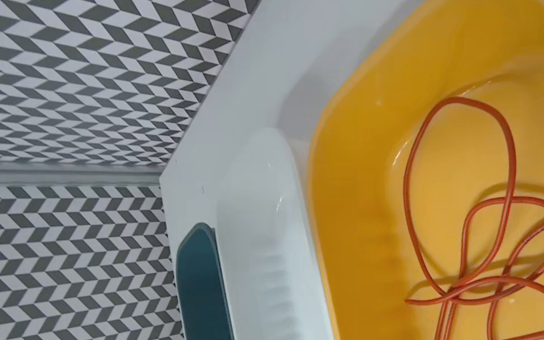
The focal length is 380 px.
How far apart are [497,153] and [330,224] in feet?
0.36

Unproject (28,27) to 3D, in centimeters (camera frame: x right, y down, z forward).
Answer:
(-24.8, -13.2, 49.1)

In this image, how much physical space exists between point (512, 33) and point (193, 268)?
17.48 inches

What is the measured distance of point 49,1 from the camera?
46.3 cm

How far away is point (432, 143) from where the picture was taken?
0.23 meters

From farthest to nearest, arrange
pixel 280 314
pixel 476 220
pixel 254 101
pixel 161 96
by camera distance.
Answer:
pixel 161 96
pixel 254 101
pixel 280 314
pixel 476 220

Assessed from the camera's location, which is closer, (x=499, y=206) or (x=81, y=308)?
(x=499, y=206)

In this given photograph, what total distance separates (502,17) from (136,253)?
0.80 meters

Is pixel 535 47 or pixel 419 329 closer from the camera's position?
pixel 535 47

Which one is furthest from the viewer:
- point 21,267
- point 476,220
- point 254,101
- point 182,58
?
point 21,267

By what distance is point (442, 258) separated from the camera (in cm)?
22.3

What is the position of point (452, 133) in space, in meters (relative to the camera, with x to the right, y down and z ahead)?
(0.112, -0.021, 0.220)

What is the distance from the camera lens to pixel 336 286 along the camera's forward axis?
23.0 cm

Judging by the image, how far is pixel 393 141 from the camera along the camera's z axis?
0.846 feet

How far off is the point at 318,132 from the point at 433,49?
3.35 inches

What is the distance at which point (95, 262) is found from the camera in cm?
79.4

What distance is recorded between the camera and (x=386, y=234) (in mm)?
256

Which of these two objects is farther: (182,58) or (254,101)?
(182,58)

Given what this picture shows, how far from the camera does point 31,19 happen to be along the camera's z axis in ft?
1.58

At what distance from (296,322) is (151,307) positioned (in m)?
0.53

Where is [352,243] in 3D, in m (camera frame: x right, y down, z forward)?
(0.056, 0.047, 0.247)

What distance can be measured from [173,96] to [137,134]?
0.14m

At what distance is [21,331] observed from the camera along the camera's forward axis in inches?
27.94
